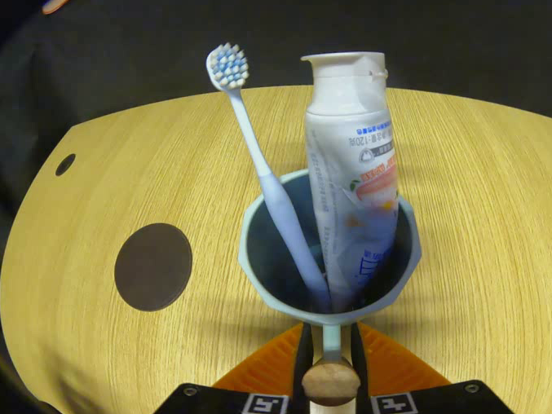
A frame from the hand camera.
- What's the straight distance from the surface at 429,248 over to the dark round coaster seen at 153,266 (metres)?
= 0.259
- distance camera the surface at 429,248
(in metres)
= 0.196
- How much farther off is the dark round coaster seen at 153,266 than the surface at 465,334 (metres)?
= 0.087
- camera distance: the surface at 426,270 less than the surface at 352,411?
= no
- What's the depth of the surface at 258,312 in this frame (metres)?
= 0.194
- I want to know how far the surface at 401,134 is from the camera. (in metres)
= 0.275
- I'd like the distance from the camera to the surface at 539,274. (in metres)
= 0.148
